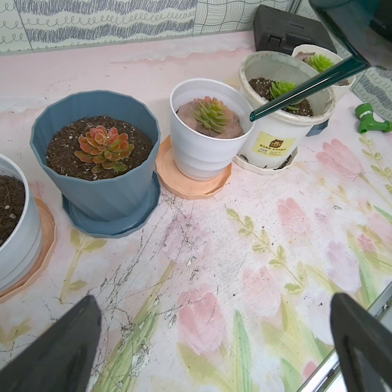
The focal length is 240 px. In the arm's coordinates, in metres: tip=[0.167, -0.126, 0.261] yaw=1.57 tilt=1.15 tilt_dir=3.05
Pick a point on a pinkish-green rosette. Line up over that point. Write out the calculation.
Pinkish-green rosette: at (213, 112)
Spot straight below the gripper: (175, 353)
Error right in the image ~ 0.020 m
Error up in the image ~ 0.260 m
Image right, in the arm's axes = (cos(yaw), sin(yaw)) = (cos(1.57), sin(1.57)) = (0.001, 1.000)
Image up, in the arm's axes = (-sin(yaw), cos(yaw)) = (-1.000, 0.001)
Move = error right * image right + error up * image up = 0.020 * (0.001, 1.000) + 0.260 * (-1.000, 0.001) = (-0.260, 0.020) m
Target = tip + move = (0.167, -0.126) + (-0.260, 0.020) = (-0.093, -0.106) m
Distance to move = sqrt((-0.260)**2 + 0.020**2) = 0.261 m
Lined up before the move (within 0.02 m)? 0.261 >= 0.02, so no
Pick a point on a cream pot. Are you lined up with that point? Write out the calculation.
Cream pot: at (280, 136)
Spot straight below the gripper: (175, 353)
Error right in the image ~ 0.138 m
Error up in the image ~ 0.265 m
Image right, in the arm's axes = (cos(yaw), sin(yaw)) = (cos(1.57), sin(1.57)) = (0.001, 1.000)
Image up, in the arm's axes = (-sin(yaw), cos(yaw)) = (-1.000, 0.001)
Move = error right * image right + error up * image up = 0.138 * (0.001, 1.000) + 0.265 * (-1.000, 0.001) = (-0.265, 0.138) m
Target = tip + move = (0.167, -0.126) + (-0.265, 0.138) = (-0.098, 0.012) m
Distance to move = sqrt((-0.265)**2 + 0.138**2) = 0.299 m
Lined up (within 0.02 m)? 0.299 >= 0.02, so no
